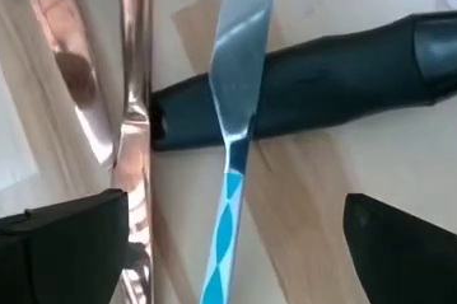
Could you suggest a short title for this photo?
Assorted cutlery on a table
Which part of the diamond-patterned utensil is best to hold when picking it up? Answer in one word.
Handle
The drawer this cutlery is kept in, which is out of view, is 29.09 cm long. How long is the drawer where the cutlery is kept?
The drawer is 29.09 cm long.
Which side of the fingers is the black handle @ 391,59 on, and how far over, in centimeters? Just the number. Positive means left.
-4.7
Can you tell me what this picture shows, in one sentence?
Shiny copper-coloured utensils, a knife with a blue diamond pattern and a thick black handle-like object lie on a pale wood-patterned surface, with black gripper fingers at the edges.
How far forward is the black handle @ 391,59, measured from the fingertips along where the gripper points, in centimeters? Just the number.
3.1
